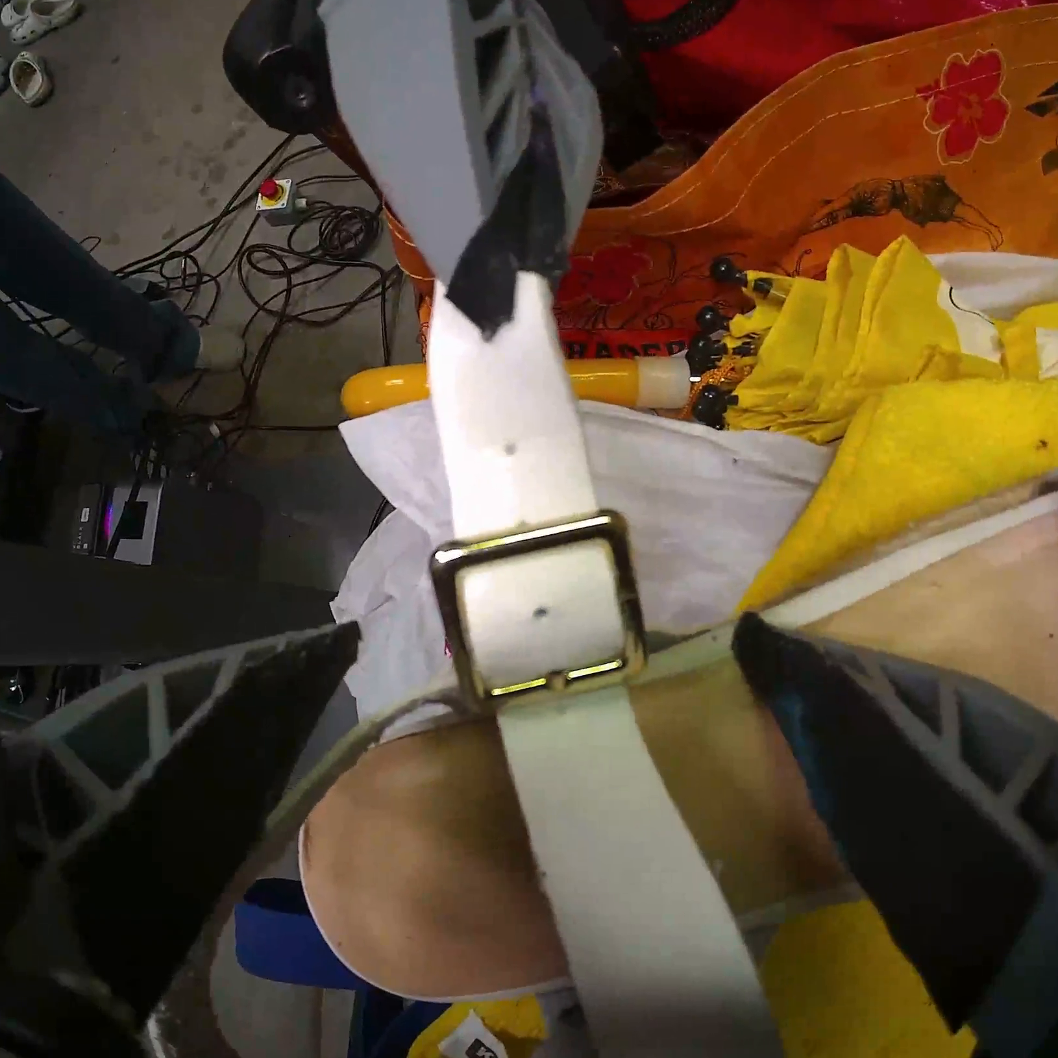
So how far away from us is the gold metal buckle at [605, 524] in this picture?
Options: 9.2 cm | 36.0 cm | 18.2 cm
9.2 cm
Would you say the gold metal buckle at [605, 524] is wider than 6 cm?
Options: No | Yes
No
